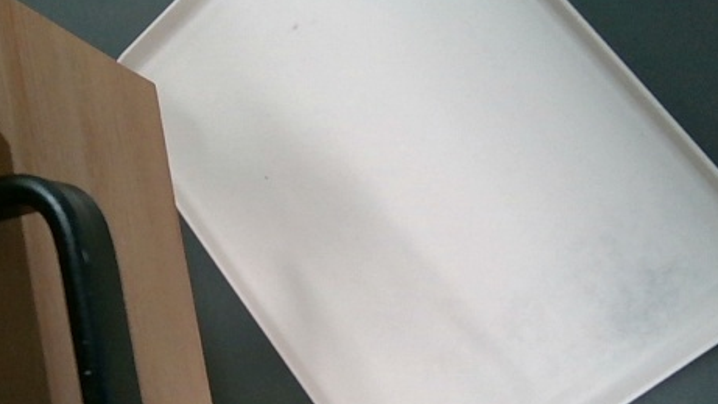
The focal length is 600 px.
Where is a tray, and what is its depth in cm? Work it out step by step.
Location: (480, 242)
Edge pixels: (243, 300), (605, 46)
Size in the image = √((605 - 243)² + (300 - 46)²) = 442 px
Physical size ≈ 27.4 cm
Depth = focal length × physical size / size in the image = 600 × 27.4 / 442 = 37.2 cm
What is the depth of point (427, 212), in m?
0.379
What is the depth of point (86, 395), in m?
0.121
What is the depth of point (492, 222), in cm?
36.9
